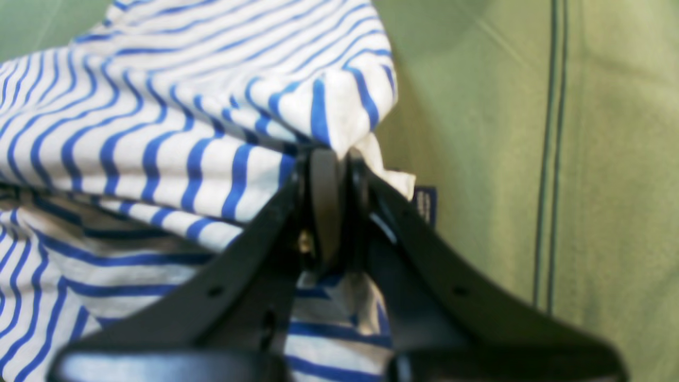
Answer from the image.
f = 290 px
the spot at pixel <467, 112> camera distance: 166 mm
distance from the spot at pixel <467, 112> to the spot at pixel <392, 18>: 82 mm
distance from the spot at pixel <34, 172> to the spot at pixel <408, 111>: 201 mm
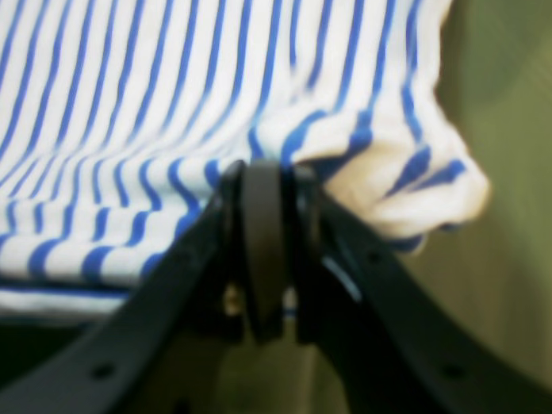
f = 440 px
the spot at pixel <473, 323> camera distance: 192 mm
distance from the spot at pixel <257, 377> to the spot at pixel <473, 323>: 101 mm
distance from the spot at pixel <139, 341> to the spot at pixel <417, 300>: 45 mm
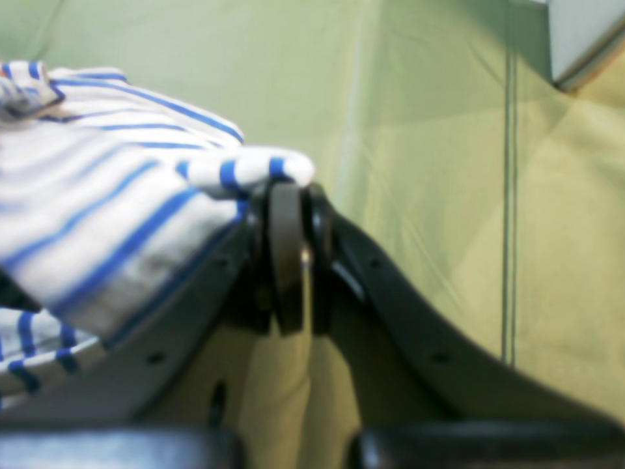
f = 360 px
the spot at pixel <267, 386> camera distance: 214 mm
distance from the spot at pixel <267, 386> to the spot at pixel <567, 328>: 214 mm
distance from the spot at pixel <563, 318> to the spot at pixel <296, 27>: 314 mm
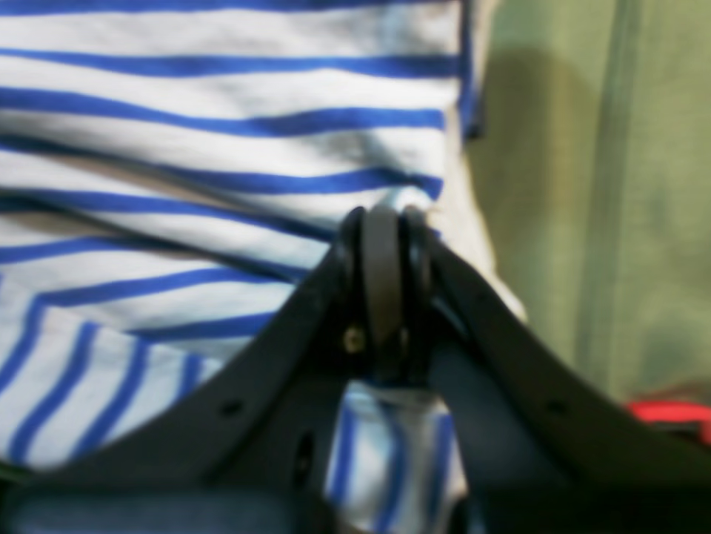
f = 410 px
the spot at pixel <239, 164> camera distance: 128 mm
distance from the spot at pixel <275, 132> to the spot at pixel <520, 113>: 91 mm
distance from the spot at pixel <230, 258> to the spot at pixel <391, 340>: 64 mm
